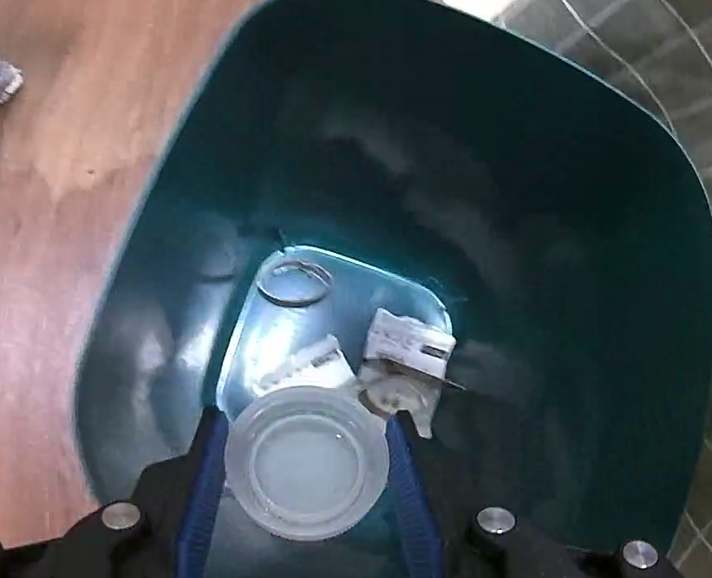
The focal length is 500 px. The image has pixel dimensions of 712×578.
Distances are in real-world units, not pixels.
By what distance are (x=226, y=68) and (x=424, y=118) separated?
0.122 m

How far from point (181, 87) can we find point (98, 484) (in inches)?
17.32

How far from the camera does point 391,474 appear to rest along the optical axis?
11.0 centimetres

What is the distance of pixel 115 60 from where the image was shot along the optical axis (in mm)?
450

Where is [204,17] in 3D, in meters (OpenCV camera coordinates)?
(-0.162, -0.305, 0.482)

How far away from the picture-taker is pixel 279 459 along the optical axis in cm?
12.5

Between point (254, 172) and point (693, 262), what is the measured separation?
23.9 cm

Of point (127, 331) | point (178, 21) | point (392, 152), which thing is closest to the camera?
point (127, 331)

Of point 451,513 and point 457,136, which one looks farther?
point 457,136

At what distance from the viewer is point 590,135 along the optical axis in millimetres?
218

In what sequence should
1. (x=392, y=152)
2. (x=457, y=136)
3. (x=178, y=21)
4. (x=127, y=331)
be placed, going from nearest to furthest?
(x=127, y=331) < (x=457, y=136) < (x=392, y=152) < (x=178, y=21)

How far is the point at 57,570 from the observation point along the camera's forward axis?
57mm

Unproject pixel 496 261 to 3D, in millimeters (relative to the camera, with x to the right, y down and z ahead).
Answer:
(106, -20, 367)

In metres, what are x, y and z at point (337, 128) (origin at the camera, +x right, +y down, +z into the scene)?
(-0.009, -0.090, 0.271)

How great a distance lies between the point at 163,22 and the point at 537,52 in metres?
0.451

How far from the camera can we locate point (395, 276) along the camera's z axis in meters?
0.445

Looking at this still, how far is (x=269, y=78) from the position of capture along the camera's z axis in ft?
0.664

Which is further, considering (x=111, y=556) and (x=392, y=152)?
(x=392, y=152)

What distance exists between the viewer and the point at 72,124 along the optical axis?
0.426 meters

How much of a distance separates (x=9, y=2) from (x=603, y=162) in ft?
2.183

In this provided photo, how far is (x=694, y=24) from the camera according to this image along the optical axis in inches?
6.31

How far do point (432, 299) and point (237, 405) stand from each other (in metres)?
0.193

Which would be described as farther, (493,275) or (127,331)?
(493,275)
